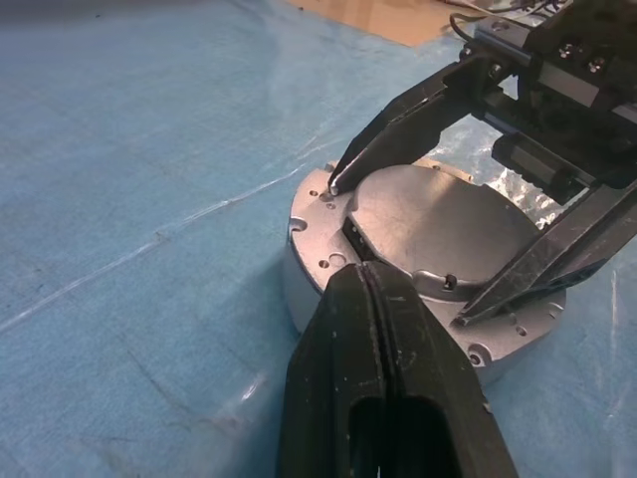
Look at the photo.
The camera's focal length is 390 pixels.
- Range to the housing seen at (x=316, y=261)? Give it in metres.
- Around 0.118 m.
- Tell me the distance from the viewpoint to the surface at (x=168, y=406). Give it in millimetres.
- 115 mm from the camera.
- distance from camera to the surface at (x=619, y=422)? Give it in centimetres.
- 13.5 cm from the camera.
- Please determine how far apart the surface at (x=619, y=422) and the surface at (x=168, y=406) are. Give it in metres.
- About 0.152 m, straight-line.
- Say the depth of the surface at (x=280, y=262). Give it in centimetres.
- It's about 16.7 cm away.
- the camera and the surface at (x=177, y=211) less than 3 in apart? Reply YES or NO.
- NO
